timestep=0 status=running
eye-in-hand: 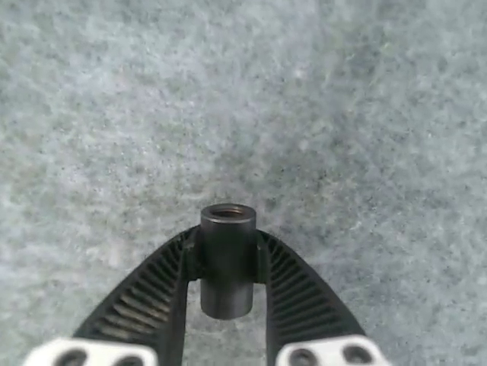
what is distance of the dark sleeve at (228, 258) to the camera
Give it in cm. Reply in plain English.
In this image, the depth of the dark sleeve at (228, 258) is roughly 11.4 cm.

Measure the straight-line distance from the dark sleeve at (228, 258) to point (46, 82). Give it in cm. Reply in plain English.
The real-world distance between the dark sleeve at (228, 258) and point (46, 82) is approximately 9.4 cm.

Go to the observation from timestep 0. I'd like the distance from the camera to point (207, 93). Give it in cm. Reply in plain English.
Point (207, 93) sits 13.3 cm from the camera.

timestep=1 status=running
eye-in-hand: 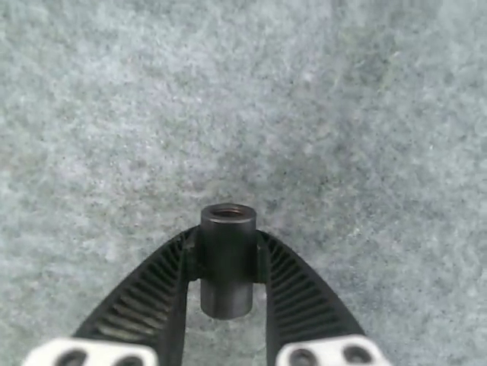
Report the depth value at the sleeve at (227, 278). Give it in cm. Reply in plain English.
The picture puts the sleeve at (227, 278) at a depth of 11.4 cm.

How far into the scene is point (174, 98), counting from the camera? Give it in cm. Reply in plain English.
Point (174, 98) sits 13.1 cm from the camera.

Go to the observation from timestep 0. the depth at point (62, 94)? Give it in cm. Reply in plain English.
Point (62, 94) is at a depth of 13.0 cm.

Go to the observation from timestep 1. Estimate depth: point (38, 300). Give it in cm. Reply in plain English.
The scene depth at point (38, 300) is 13.4 cm.

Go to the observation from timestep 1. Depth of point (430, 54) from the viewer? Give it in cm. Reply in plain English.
Measured from the camera, point (430, 54) is 13.7 cm away.

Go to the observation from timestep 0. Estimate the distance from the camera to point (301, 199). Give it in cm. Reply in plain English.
By my estimate, point (301, 199) is 13.8 cm from the camera.

